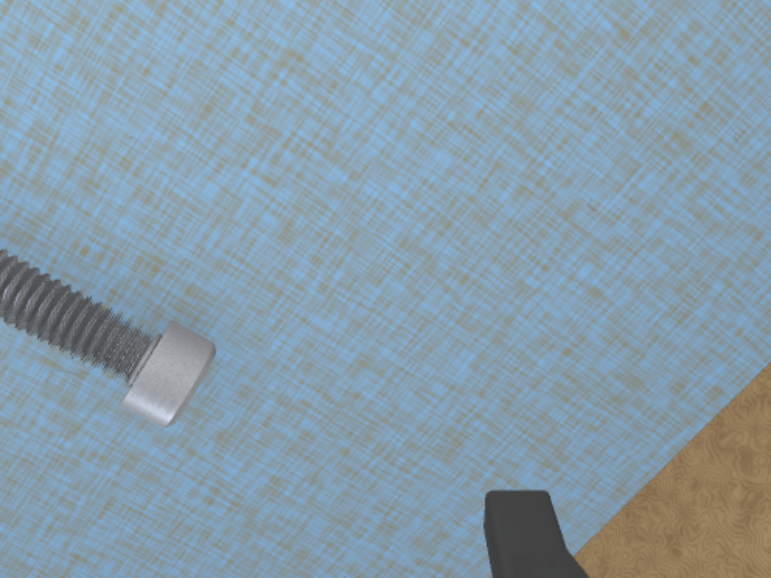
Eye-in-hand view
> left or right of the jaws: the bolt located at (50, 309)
left
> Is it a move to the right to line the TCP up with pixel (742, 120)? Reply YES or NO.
YES.
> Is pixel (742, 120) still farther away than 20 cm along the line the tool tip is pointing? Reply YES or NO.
NO.
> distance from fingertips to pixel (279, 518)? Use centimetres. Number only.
18.5
